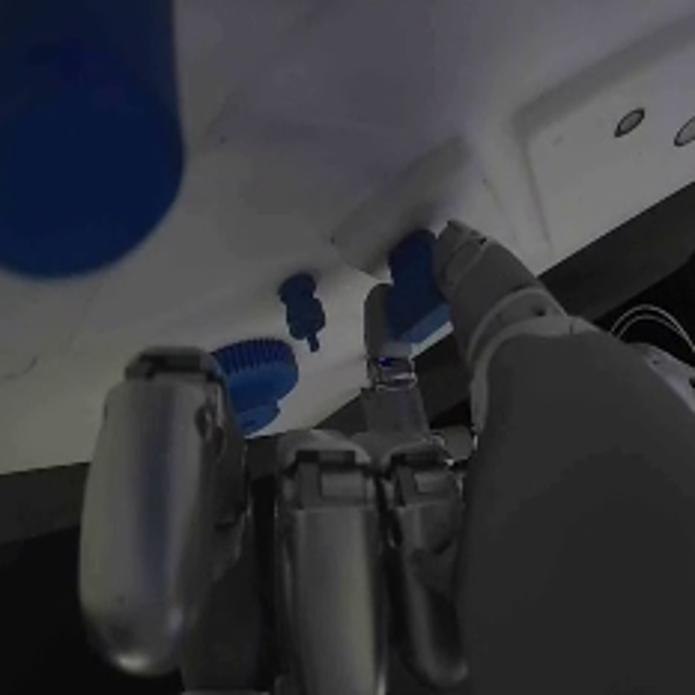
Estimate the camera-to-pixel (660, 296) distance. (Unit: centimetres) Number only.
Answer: 102.1
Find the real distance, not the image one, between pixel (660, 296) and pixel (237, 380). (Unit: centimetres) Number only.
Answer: 135.8
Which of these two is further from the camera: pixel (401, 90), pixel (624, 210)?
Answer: pixel (624, 210)
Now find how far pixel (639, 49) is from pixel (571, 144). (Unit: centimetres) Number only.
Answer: 3.6
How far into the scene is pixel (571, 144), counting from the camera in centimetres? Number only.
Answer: 11.8
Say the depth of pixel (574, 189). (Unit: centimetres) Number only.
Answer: 14.7
